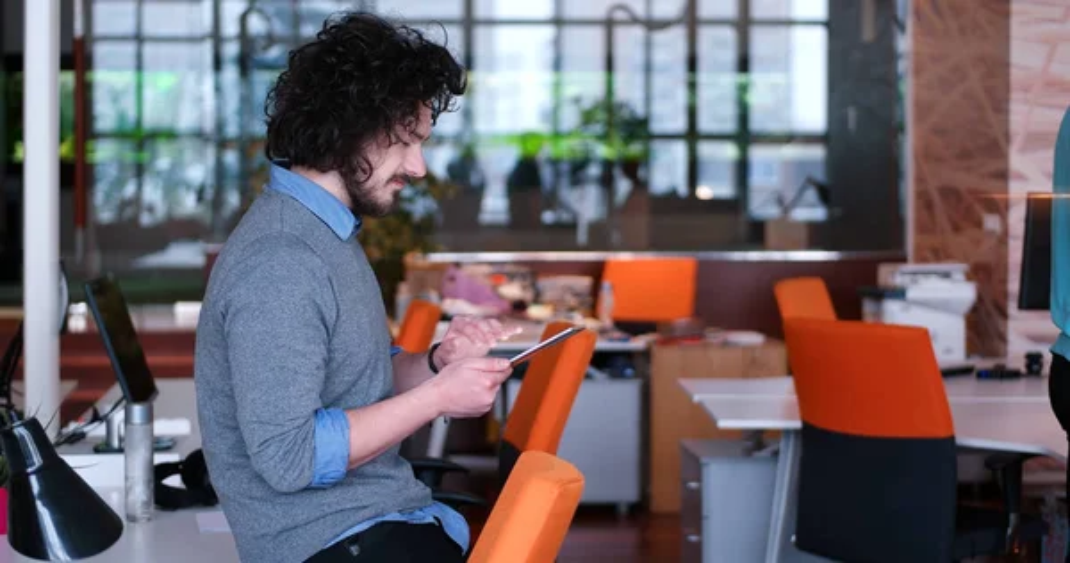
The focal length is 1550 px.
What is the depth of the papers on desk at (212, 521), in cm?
307.6
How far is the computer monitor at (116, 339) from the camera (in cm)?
348.0
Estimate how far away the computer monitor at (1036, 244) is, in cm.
432.4
